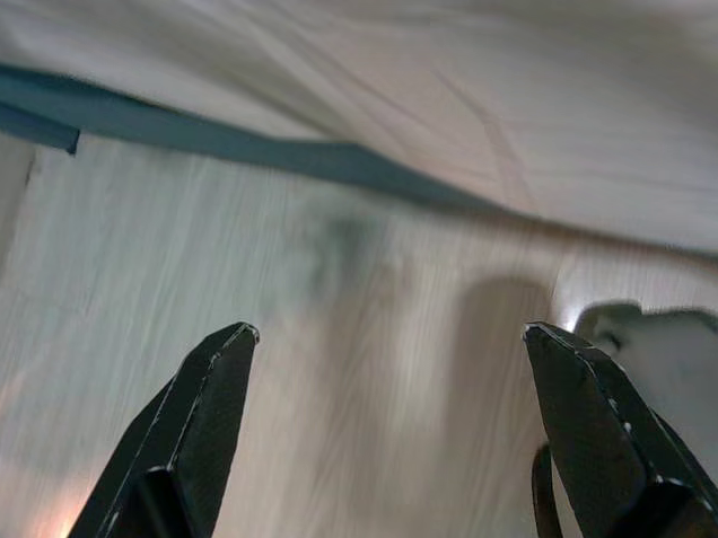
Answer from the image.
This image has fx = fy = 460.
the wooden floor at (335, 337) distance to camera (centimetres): 54.0
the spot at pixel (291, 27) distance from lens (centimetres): 17.8
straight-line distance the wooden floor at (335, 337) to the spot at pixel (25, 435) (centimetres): 48.9
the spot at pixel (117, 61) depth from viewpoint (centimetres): 26.2
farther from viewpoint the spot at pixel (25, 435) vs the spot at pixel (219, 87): spot at pixel (25, 435)
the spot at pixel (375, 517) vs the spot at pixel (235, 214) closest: spot at pixel (375, 517)
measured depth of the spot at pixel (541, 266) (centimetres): 48.3
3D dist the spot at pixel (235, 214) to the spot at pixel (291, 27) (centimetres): 42.4
